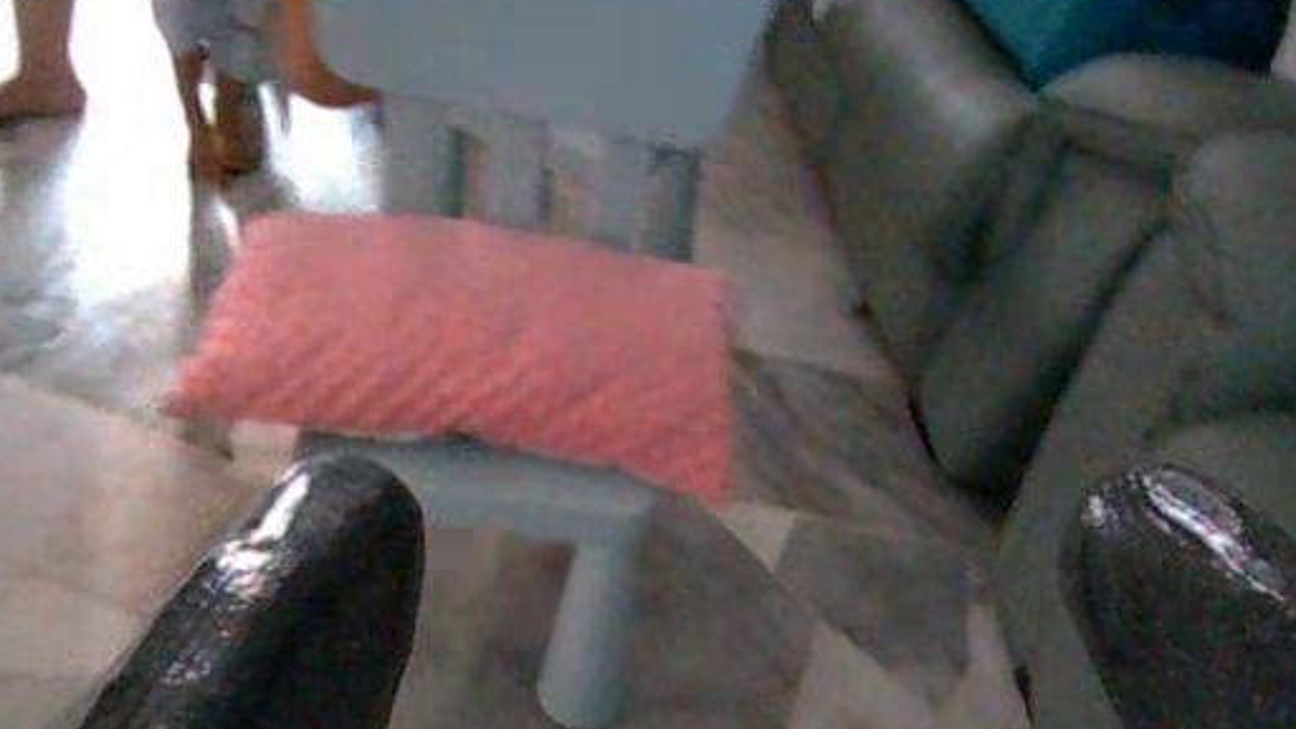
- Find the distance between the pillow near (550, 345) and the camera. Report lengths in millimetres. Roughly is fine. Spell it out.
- Seven hundred seventy-one millimetres
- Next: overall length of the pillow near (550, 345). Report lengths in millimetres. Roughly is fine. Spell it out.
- Three hundred eighty-four millimetres
